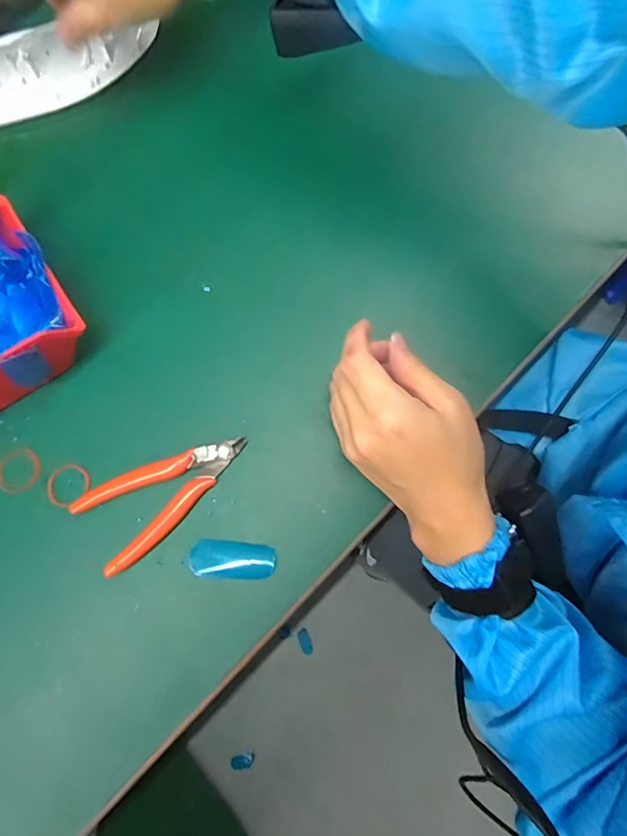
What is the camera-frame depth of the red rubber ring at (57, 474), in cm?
32.3
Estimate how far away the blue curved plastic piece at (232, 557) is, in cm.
31.4
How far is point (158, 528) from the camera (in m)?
0.31
